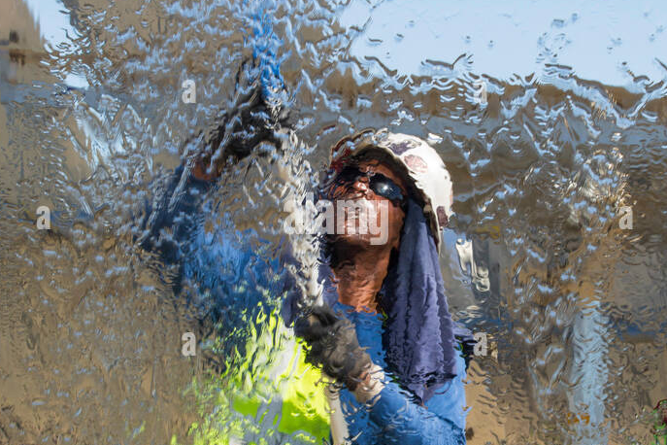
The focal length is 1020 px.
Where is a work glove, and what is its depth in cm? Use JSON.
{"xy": [334, 346], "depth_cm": 179.3}
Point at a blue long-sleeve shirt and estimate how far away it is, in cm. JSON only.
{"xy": [368, 426], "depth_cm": 178.4}
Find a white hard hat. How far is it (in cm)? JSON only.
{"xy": [413, 167], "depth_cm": 182.1}
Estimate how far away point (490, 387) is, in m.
1.880
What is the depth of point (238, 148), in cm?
189.9
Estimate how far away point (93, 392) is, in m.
1.957
